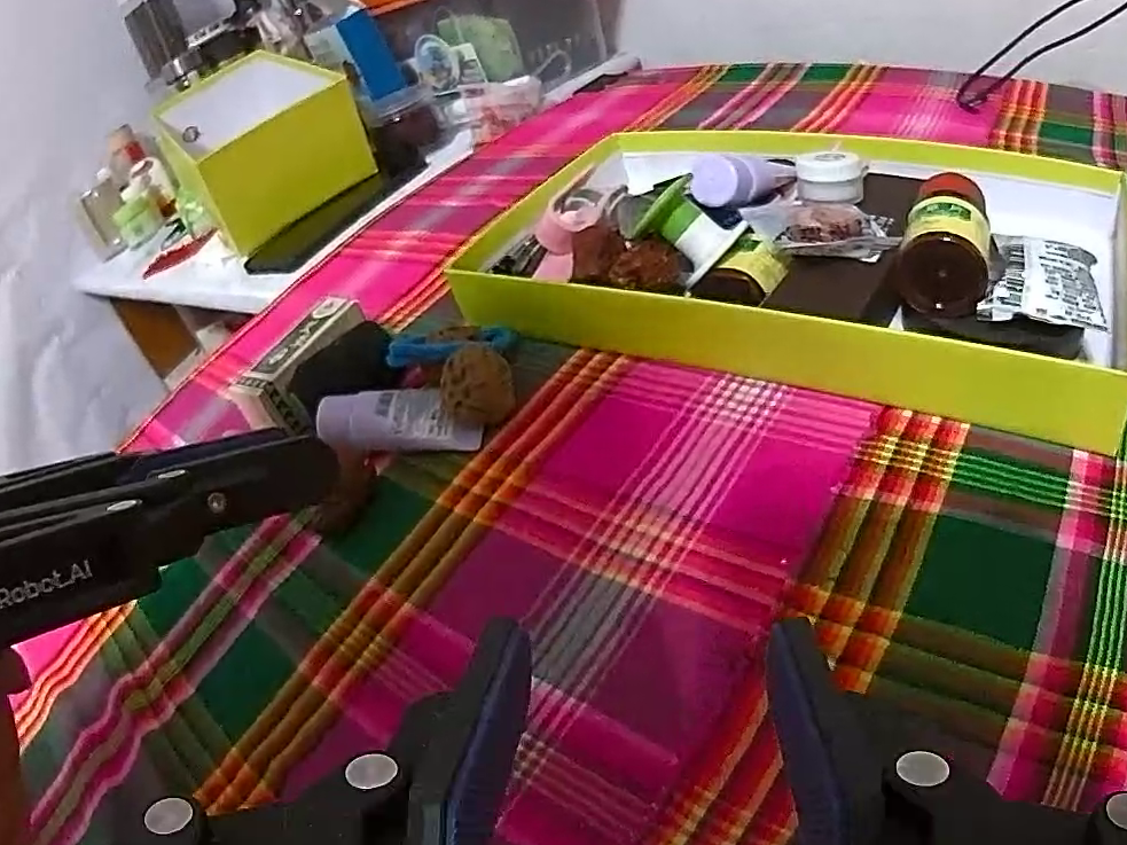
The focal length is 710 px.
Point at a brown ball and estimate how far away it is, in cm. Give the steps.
Pixel: (478, 380)
Edges: (469, 344), (484, 427)
Apparent span = √((484 − 469)² + (427 − 344)²) = 84 px
Physical span ≈ 3.1 cm
Depth = focal length × physical span / apparent span = 710 × 3.1 / 84 = 26.2 cm
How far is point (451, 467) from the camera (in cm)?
25.9
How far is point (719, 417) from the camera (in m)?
0.244
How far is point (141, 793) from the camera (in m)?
0.178
